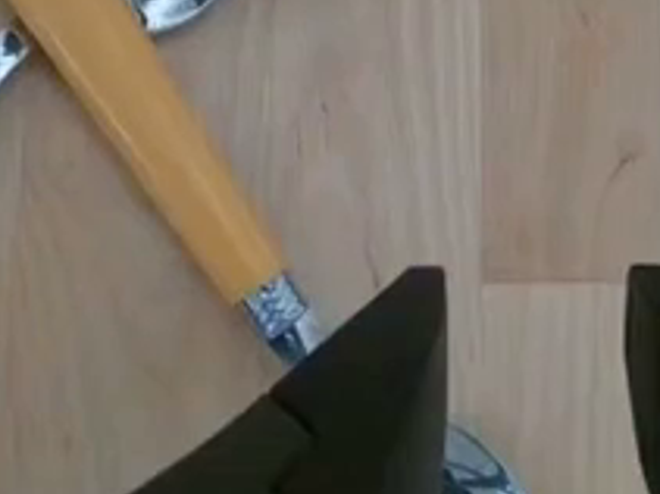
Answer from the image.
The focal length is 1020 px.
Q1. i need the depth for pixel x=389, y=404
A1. 7.4 centimeters

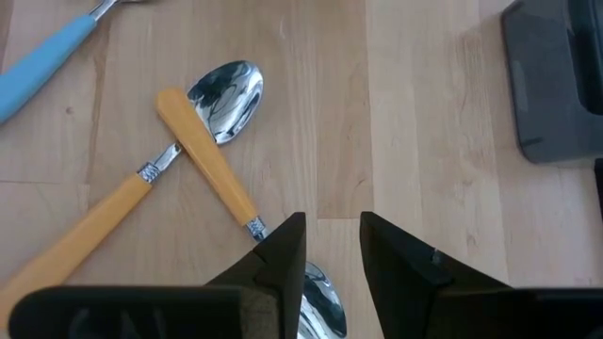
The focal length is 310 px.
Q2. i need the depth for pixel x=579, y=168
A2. 33.6 centimeters

